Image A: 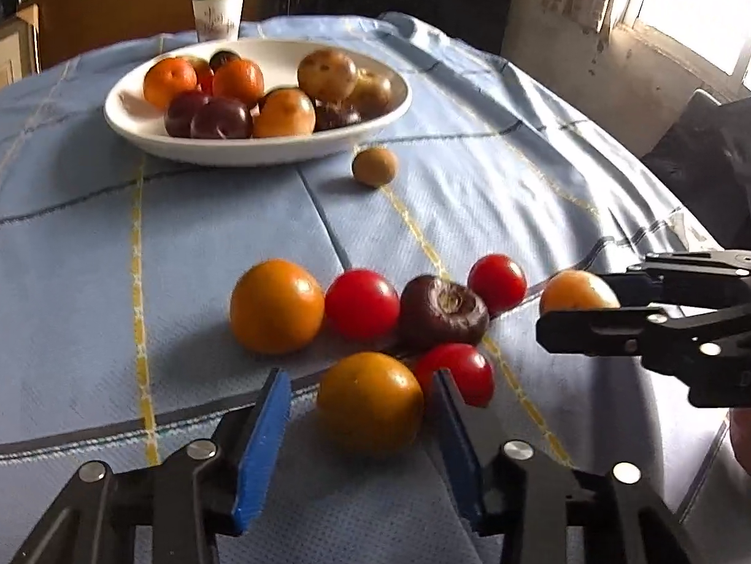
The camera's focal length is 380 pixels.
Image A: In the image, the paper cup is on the left.
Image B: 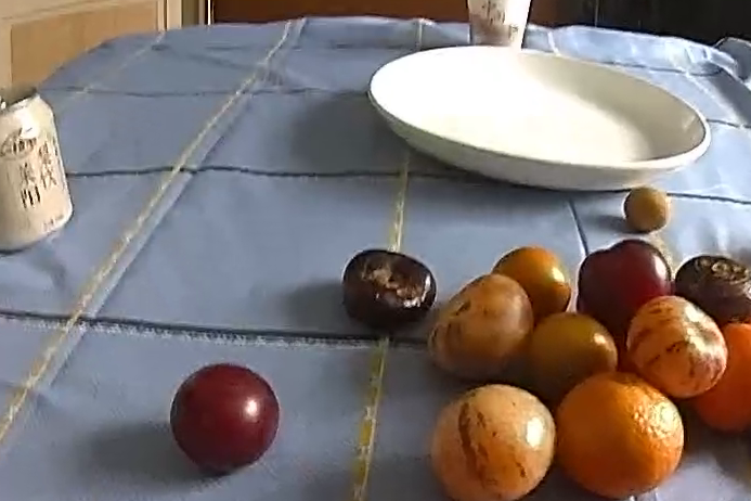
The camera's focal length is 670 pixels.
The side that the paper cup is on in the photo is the right.
